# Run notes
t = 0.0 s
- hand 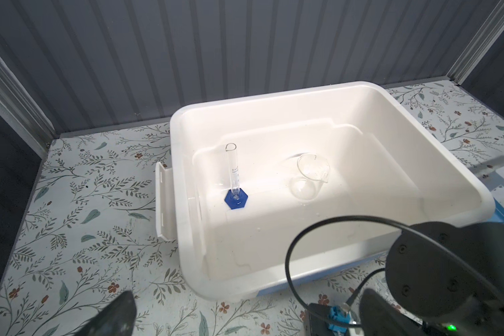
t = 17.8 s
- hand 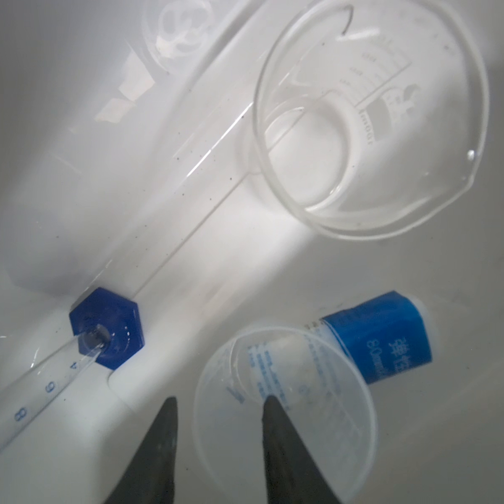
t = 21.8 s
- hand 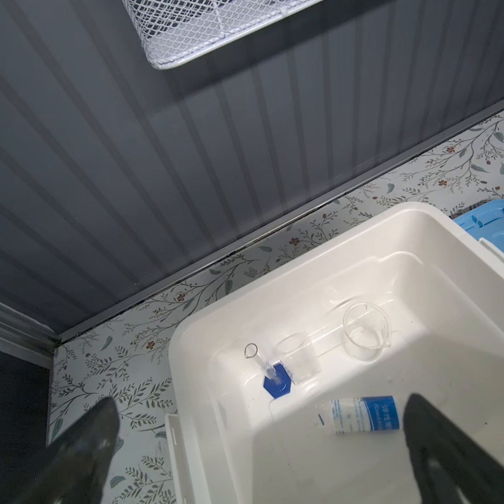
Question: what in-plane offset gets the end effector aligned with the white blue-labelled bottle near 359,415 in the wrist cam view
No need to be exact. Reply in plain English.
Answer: 12 cm right and 24 cm down should do it.

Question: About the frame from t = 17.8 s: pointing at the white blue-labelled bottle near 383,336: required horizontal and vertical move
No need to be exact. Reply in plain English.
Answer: 7 cm right and 0 cm up to line up with the white blue-labelled bottle near 383,336.

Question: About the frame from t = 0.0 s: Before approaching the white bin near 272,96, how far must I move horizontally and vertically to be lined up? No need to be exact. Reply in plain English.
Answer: Adjust 4 cm right and 3 cm up.

